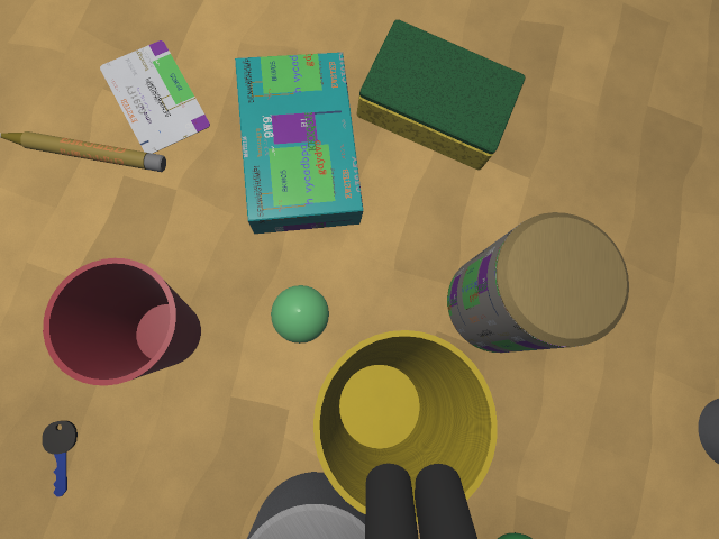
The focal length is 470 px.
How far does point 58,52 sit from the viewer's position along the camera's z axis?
1.217 feet

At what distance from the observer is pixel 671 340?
36.2 centimetres

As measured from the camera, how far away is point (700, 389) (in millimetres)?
356

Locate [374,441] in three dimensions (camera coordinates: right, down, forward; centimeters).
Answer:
(1.1, 12.0, 32.6)

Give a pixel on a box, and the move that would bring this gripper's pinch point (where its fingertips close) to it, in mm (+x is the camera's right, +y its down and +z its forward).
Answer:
(298, 143), offset (-56, -143, 224)

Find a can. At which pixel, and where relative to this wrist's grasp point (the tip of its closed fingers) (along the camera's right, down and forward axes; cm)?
[540,288], offset (8.3, -4.3, 13.5)

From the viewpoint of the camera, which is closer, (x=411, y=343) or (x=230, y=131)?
(x=411, y=343)

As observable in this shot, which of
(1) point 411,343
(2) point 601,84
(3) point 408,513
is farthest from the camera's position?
(2) point 601,84

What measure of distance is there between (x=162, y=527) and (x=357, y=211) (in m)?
0.247

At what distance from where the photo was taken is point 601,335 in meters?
0.247

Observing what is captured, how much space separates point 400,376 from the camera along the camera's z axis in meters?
0.337

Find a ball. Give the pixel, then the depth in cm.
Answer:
(300,313), 30.5 cm

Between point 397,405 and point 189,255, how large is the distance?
0.612 feet

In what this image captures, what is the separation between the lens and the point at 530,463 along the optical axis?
1.100ft

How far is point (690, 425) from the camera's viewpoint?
350 millimetres

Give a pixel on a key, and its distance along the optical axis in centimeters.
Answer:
(60,450), 31.0 centimeters

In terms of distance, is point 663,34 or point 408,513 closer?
point 408,513

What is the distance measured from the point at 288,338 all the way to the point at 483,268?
134 mm

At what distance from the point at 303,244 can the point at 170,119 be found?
0.144m

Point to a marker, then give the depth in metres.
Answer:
[88,151], 0.344 metres

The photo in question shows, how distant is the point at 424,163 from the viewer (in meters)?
0.376

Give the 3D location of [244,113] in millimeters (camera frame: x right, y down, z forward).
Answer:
(-83, -112, 337)

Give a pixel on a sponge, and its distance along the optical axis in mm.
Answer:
[439, 94], 350 mm
